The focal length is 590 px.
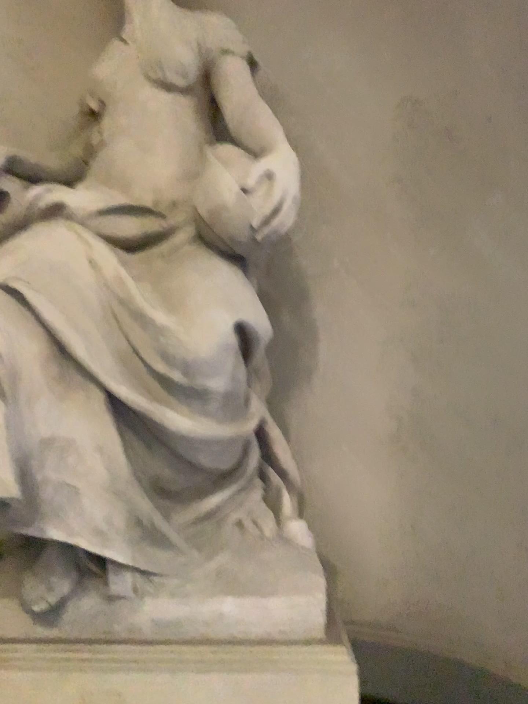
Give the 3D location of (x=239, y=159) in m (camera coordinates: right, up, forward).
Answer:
(-0.09, 0.64, 1.97)

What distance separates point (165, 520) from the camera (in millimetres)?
2041

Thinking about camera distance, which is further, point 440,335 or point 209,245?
point 440,335

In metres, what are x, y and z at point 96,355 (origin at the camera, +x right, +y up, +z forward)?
(-0.50, -0.01, 1.76)

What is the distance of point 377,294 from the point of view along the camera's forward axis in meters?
2.81

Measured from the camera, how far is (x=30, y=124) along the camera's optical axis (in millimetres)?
3064

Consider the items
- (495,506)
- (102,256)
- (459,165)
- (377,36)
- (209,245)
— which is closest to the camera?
(102,256)

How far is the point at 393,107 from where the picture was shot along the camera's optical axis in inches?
112

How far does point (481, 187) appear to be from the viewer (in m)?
2.47

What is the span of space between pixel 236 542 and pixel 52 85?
253 cm

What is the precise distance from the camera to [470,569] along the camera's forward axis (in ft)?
7.91

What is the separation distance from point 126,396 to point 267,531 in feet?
2.82

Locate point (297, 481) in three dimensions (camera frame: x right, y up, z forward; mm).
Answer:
(147, -603, 2701)

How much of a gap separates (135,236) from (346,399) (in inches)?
51.1

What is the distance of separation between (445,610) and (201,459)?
1273 mm

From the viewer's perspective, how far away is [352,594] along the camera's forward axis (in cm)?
274

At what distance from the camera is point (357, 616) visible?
2725 millimetres

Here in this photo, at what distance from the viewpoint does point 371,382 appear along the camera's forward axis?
2.79 meters

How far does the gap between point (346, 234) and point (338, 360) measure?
0.63m

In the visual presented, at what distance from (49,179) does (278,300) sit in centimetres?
128

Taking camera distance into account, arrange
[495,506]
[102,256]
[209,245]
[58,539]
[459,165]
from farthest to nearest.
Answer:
[459,165] > [495,506] > [209,245] > [102,256] > [58,539]

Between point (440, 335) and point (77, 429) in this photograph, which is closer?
point (77, 429)

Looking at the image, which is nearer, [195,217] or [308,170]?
[195,217]
